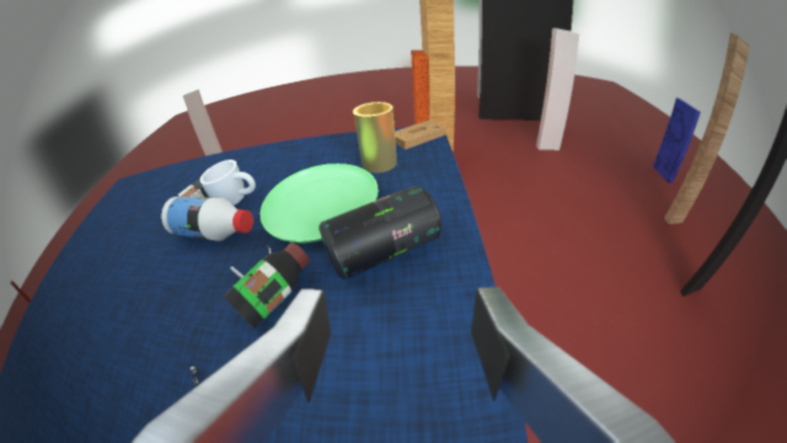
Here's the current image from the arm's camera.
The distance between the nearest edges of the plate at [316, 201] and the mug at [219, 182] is 3 centimeters.
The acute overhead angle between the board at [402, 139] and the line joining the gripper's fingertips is 34 degrees.
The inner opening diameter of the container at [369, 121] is 5 centimeters.
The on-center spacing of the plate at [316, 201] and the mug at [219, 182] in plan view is 19 centimeters.
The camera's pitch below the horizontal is 42 degrees.
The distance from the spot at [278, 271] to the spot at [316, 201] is 17 centimeters.
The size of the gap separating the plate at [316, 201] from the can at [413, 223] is 1 centimeter.
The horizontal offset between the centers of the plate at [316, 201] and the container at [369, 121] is 13 centimeters.
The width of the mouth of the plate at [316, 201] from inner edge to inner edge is 17 centimeters.
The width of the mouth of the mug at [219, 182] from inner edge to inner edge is 6 centimeters.
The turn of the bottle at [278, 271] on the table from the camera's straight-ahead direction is 37 degrees.
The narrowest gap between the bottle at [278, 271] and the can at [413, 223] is 2 centimeters.
